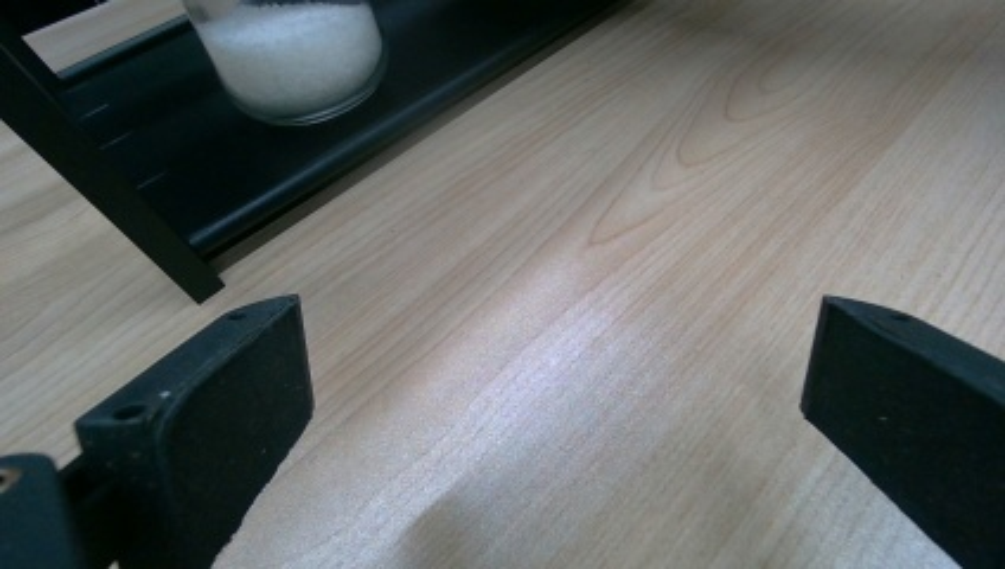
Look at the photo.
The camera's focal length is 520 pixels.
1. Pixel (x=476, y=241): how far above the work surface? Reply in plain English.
It's 0.0 inches up.
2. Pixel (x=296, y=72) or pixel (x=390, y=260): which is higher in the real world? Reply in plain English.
Pixel (x=296, y=72) is higher.
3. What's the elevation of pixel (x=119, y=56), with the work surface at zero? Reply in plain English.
Its height is 0.7 inches.
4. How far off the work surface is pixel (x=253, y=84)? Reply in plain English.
Its height is 1.3 inches.
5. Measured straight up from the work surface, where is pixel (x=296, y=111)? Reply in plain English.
Its height is 0.8 inches.
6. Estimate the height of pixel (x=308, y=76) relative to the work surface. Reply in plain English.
It's 1.3 inches up.
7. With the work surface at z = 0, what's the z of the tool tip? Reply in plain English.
I'd estimate 0.9 inches.
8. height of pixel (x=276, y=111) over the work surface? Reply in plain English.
It's 0.9 inches up.
